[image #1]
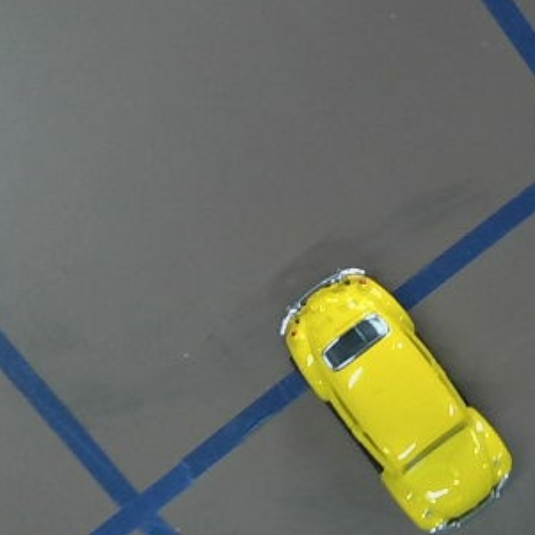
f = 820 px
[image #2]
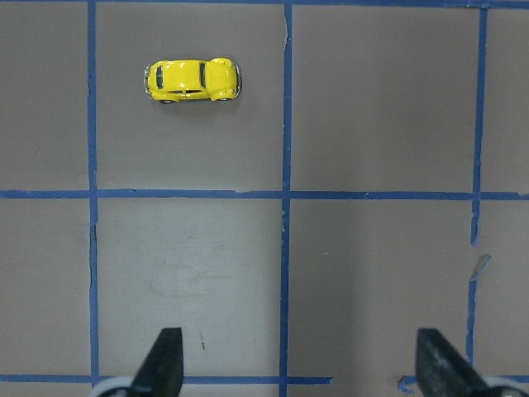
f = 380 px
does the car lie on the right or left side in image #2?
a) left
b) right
a)
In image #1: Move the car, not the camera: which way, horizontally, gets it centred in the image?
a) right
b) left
b)
